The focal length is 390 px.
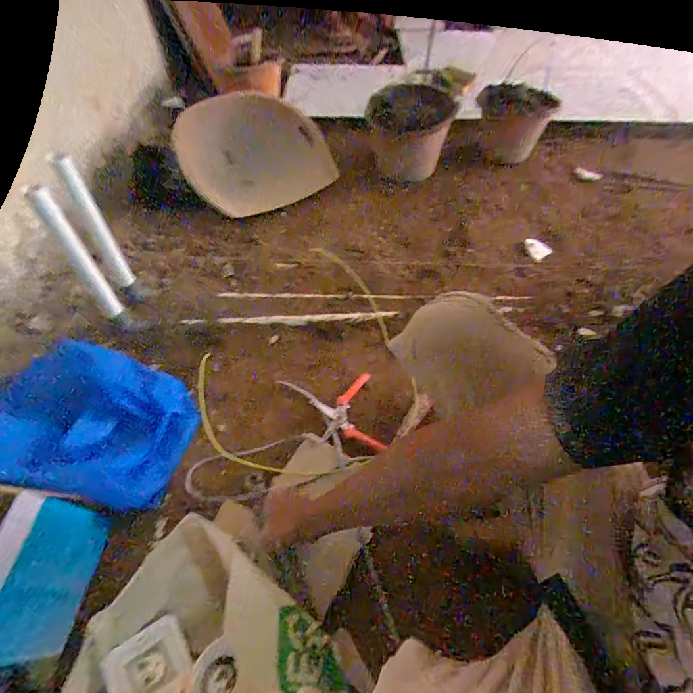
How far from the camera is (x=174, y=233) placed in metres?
0.865

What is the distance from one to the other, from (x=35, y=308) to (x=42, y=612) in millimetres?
629

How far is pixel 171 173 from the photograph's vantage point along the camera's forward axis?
77.4cm

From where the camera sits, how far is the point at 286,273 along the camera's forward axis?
87.3cm

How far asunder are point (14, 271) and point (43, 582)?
0.638 metres

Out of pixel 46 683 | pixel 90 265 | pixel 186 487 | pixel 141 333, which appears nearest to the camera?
pixel 46 683

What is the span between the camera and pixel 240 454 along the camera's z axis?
0.677m

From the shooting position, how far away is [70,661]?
480 millimetres

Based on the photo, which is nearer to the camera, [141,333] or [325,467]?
[325,467]

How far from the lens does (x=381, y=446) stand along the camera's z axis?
0.706m

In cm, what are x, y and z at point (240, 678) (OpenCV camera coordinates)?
(-13.5, 42.3, 50.0)

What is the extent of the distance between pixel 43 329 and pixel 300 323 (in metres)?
0.551

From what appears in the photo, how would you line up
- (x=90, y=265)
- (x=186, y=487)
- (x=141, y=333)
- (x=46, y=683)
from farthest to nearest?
(x=141, y=333)
(x=90, y=265)
(x=186, y=487)
(x=46, y=683)

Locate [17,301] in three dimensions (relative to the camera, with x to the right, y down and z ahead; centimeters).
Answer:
(-69.2, -9.5, 82.4)

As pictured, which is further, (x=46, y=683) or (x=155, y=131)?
(x=155, y=131)

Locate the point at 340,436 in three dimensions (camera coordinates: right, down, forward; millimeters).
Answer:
(-11, 160, 698)

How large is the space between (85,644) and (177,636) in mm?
107

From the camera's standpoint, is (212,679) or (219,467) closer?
(212,679)

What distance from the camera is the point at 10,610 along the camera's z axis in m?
0.488

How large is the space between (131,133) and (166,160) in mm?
74

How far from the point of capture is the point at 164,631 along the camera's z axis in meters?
0.529

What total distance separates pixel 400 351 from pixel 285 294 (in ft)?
1.031

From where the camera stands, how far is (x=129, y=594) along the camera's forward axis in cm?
53.4
